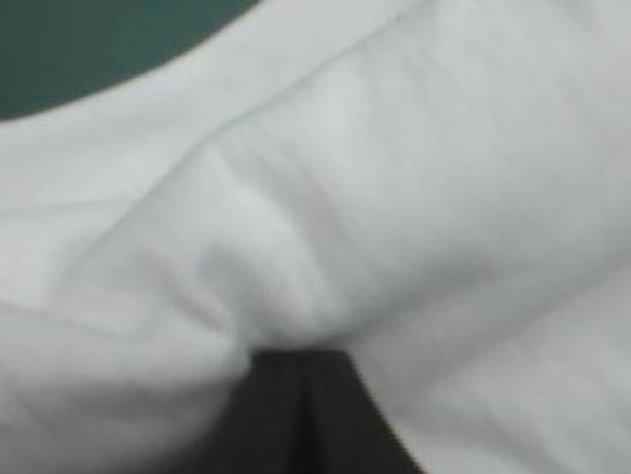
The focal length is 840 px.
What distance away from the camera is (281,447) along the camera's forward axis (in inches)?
3.57

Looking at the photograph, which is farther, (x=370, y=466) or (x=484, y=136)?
(x=484, y=136)

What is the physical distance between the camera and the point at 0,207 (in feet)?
0.44

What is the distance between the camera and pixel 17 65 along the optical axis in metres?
0.14

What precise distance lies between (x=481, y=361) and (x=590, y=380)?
0.02 metres

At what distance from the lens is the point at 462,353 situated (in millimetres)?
128

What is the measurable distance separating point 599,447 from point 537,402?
0.01m

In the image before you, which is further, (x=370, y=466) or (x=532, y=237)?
(x=532, y=237)

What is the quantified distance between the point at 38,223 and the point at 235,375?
39mm

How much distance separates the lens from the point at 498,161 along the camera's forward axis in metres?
0.12

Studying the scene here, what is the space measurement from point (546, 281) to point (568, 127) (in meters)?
0.02

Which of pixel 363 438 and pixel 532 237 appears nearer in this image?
pixel 363 438

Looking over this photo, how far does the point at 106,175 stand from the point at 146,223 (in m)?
0.02

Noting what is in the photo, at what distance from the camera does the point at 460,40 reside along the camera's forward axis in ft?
0.41

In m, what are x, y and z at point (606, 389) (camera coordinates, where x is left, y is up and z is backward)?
(-0.043, -0.022, -0.128)

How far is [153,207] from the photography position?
121mm

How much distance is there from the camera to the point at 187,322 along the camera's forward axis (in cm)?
11.8

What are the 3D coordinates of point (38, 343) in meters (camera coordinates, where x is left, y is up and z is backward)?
(0.038, -0.015, -0.117)

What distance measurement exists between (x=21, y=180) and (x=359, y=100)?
0.06 metres

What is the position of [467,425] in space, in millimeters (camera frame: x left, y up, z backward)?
(-23, -28, -130)

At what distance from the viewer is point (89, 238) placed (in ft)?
0.42
